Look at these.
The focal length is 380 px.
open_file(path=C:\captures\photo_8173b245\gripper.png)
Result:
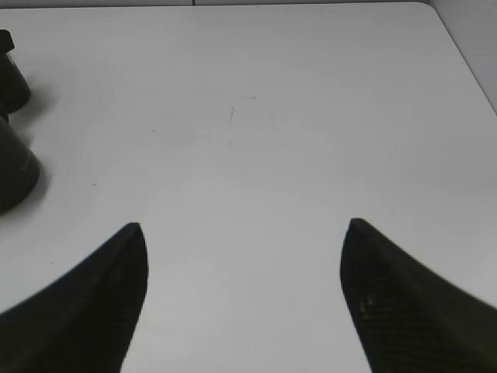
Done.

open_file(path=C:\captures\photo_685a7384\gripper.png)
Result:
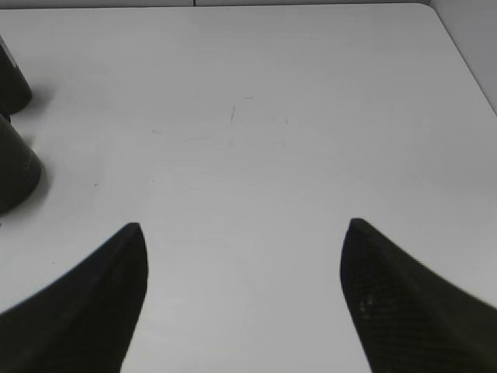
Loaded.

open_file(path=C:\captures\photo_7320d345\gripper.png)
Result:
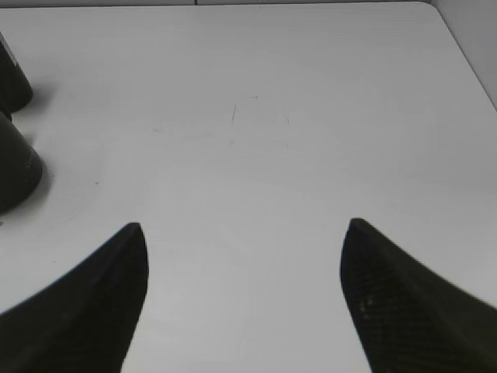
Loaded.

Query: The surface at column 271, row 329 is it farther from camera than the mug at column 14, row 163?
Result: nope
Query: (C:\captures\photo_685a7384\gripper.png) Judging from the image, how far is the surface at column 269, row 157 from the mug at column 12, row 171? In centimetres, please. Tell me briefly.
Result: Approximately 25.3 centimeters.
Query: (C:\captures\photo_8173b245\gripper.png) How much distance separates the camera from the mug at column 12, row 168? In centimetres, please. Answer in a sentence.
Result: Its depth is about 36.0 centimeters.
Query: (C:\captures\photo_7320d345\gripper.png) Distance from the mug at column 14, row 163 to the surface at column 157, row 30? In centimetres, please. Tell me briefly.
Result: About 31.6 centimeters.
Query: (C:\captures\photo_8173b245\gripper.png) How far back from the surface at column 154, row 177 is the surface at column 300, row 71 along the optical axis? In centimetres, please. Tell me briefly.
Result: 10.8 centimeters farther.
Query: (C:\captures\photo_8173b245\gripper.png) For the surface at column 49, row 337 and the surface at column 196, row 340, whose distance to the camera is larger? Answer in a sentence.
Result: The more distant is the surface at column 196, row 340.
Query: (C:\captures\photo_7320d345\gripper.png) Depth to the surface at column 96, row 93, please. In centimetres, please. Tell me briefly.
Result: 49.5 centimeters from the camera.
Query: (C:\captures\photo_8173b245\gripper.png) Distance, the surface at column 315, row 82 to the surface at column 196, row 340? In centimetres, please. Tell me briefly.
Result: Roughly 34.4 centimeters.
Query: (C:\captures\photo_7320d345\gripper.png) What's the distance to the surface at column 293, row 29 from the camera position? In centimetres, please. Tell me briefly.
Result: About 57.9 centimeters.
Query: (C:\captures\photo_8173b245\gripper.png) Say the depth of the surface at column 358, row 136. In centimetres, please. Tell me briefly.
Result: Roughly 44.1 centimeters.
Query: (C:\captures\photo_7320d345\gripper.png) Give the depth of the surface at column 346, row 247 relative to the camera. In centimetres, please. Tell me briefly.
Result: 11.7 centimeters from the camera.
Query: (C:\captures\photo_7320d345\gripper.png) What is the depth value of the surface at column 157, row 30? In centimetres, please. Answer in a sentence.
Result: It's roughly 58.3 centimeters from the lens.
